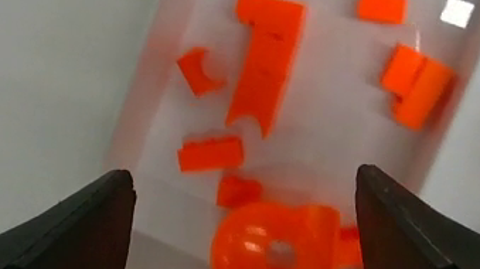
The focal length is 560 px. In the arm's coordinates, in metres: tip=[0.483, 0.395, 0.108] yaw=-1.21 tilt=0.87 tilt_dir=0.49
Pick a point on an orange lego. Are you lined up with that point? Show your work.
Orange lego: at (224, 152)
Where the gripper would land if it went straight down: (278, 154)
Gap right in the picture ≈ -0.020 m
Gap up in the picture ≈ 0.001 m
Picture right, in the arm's axes = (cos(yaw), sin(yaw)) = (cos(-1.21), sin(-1.21)) = (0.353, -0.936)
Picture up, in the arm's axes = (-sin(yaw), cos(yaw)) = (0.936, 0.353)
Move = gap right × picture right + gap up × picture up = -0.020 × (0.353, -0.936) + 0.001 × (0.936, 0.353) = (-0.006, 0.019) m
Goal = tip + move = (0.483, 0.395) + (-0.006, 0.019) = (0.477, 0.414) m
Distance to move = √((-0.006)² + 0.019²) = 0.01992 m
Lined up (within 0.02 m)? 0.01992 < 0.02, so yes
